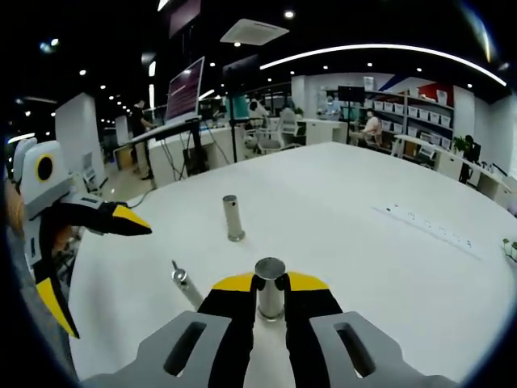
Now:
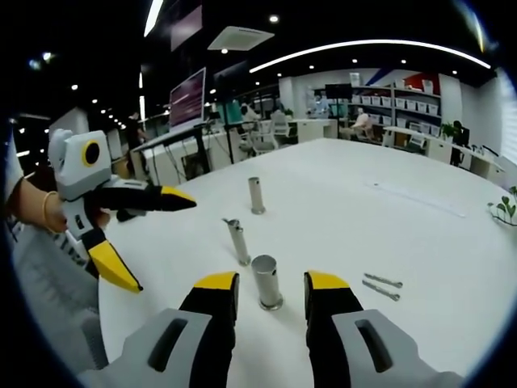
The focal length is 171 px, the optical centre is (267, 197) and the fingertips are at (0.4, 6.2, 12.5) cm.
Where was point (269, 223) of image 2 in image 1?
[247, 252]
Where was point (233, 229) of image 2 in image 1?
[178, 283]
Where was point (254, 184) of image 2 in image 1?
[229, 206]
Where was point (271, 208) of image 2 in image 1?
[252, 231]
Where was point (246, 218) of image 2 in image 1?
[220, 245]
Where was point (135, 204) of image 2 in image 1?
[90, 224]
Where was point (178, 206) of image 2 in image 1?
[133, 231]
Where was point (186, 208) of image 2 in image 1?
[141, 233]
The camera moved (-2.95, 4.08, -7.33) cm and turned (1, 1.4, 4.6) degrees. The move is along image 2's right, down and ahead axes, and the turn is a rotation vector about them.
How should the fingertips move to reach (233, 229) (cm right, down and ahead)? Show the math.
Match in image 1: (178, 283)
Lens distortion: too large to triangulate
Depth by eye ≈ 17.7 cm
Right of the camera = (x - centre x) * depth / focal length = (233 - 267) * 17.7 / 171 = -3.5 cm
Down from the camera = (y - centre y) * depth / focal length = (229 - 197) * 17.7 / 171 = 3.3 cm
From the fingertips = (right, down, depth) - fingertips = (-3.5, 3.3, 17.7) - (0.4, 6.2, 12.5) = (-3.9, -2.9, 5.2) cm
Between the fingers? no
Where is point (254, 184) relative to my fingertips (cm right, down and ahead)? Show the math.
Match in image 1: (229, 206)
Lens distortion: small
With the camera's turn undone = (229, 206) rotated by (-1, -1.4, -4.6) degrees = (226, 212)
Disparity in x = 226 - 254 = -28 px
Pixels from centre = 226 - 267 = -41 px
Depth = (focal length * move right - pixels from centre * move ahead) / disparity = (171 * (-2.95) - (-41) * (-7.33)) / (-28) = (-504.45 - 300.53) / (-28) = -804.98 / (-28) = 28.7 cm
Right of the camera = (x - centre x) * depth / focal length = (254 - 267) * 28.7 / 171 = -2.2 cm
Down from the camera = (y - centre y) * depth / focal length = (184 - 197) * 28.7 / 171 = -2.2 cm
From the fingertips = (right, down, depth) - fingertips = (-2.2, -2.2, 28.7) - (0.4, 6.2, 12.5) = (-2.6, -8.4, 16.2) cm
Between the fingers? no
